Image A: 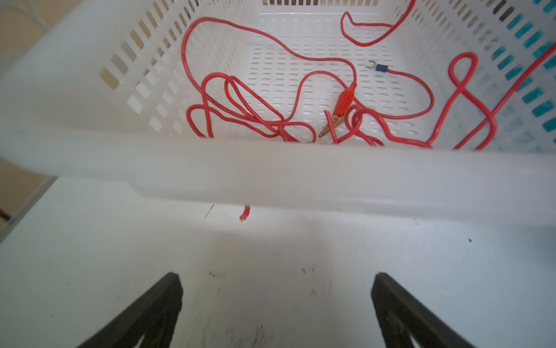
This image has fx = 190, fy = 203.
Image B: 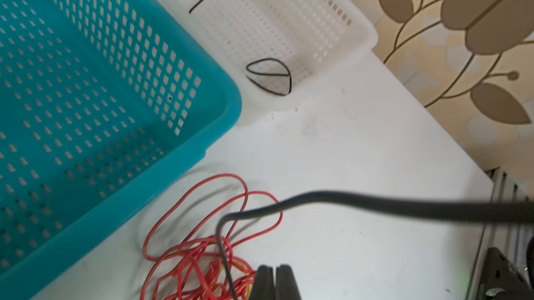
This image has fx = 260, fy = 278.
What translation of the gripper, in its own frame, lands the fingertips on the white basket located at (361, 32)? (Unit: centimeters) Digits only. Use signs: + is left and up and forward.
[-13.2, 4.4, 33.7]
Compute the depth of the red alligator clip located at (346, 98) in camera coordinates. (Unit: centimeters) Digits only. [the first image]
19.0
